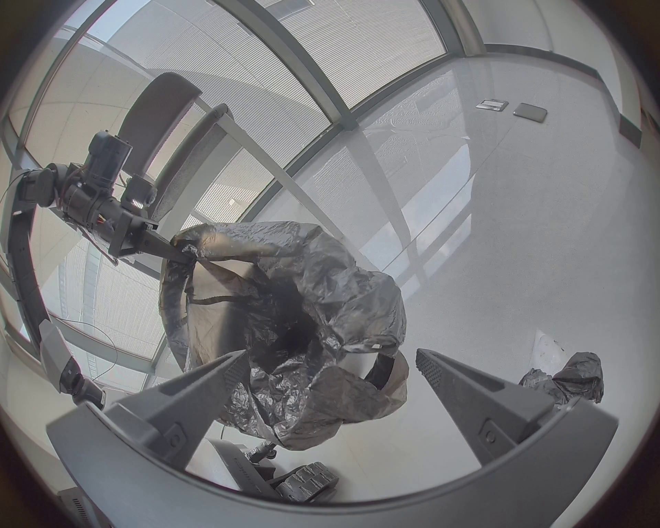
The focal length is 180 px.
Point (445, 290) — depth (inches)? 12.2
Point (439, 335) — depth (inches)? 11.1
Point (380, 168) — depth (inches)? 23.2
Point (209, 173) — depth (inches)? 11.4
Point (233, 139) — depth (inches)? 10.9
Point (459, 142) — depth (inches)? 16.6
